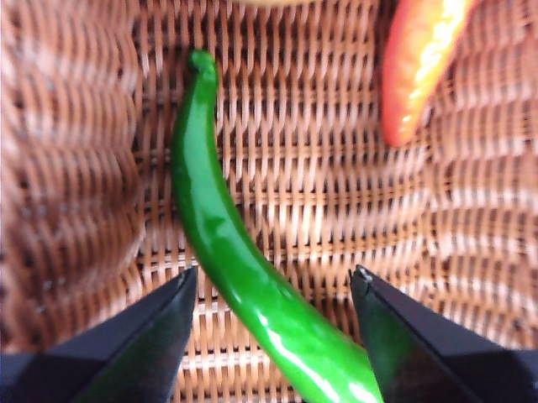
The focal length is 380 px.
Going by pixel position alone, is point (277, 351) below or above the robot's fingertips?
In the photo, point (277, 351) is below the robot's fingertips.

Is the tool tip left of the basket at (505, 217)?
yes

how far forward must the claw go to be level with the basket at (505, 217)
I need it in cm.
4.2 centimetres more.

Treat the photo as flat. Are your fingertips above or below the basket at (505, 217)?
In the photo, the fingertips are below the basket at (505, 217).

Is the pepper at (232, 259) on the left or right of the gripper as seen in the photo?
Hmm, left.

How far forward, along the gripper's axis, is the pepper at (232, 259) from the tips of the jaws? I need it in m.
About 0.016 metres along the axis.

